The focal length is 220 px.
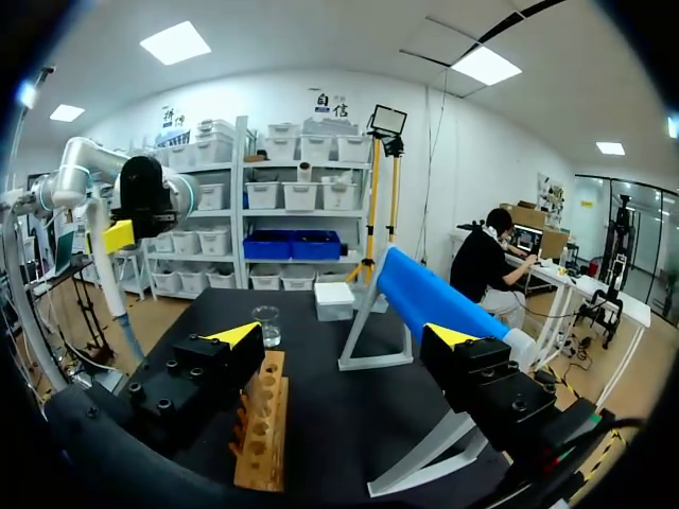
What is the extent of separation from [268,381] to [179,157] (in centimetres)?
219.7

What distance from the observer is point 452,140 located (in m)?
2.40

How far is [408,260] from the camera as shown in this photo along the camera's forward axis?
0.30 metres

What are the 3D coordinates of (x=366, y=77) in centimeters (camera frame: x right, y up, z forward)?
(26.6, 201.1, 208.2)

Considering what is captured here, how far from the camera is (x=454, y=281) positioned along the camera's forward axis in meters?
1.56

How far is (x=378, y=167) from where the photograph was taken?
1.73 meters

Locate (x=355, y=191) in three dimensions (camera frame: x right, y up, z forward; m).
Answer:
(0.124, 0.589, 2.281)

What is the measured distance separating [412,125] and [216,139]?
2.11 meters

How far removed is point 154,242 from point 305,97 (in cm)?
229.1

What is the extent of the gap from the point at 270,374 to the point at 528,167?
4303 mm

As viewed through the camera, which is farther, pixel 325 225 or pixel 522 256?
pixel 325 225

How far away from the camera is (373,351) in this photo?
19.01 inches

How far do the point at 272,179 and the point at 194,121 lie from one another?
133.3cm

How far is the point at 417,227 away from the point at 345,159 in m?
1.25

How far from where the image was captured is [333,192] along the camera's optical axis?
5.970 ft

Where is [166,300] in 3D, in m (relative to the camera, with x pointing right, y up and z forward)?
(-1.972, -0.584, 1.852)

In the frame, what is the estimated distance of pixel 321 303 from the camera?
59.5cm

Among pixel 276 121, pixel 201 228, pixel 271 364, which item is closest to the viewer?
pixel 271 364

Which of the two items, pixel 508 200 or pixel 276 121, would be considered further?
pixel 508 200

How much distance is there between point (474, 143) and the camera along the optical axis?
243.9 centimetres

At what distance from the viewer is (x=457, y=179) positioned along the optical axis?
2.52m

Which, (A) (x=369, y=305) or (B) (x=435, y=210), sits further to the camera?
(B) (x=435, y=210)

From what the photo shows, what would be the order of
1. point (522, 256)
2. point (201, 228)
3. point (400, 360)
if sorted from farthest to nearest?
point (201, 228) → point (522, 256) → point (400, 360)
